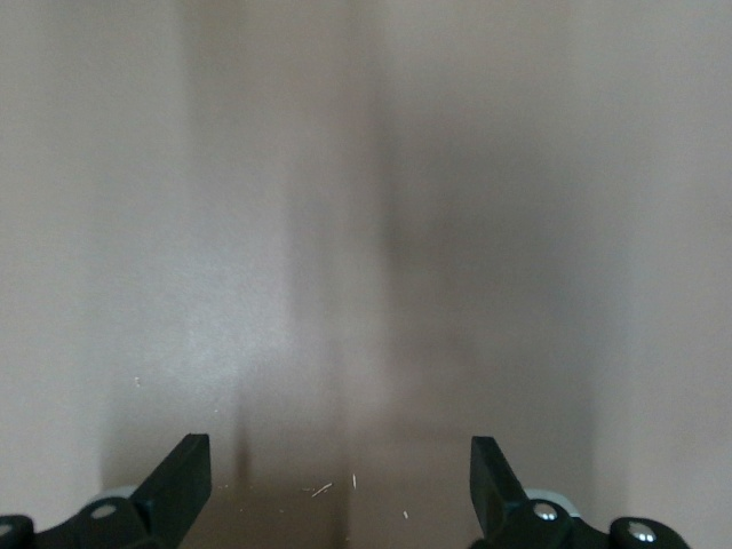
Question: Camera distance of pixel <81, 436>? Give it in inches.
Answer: 11.7 inches

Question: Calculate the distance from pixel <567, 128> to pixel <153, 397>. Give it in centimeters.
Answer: 35.3 centimeters

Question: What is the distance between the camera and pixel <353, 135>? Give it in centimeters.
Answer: 30.8 centimeters

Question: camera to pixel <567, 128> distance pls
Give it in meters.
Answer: 0.326 meters

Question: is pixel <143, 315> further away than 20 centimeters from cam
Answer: Yes

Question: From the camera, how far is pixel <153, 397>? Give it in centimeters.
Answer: 30.2 centimeters

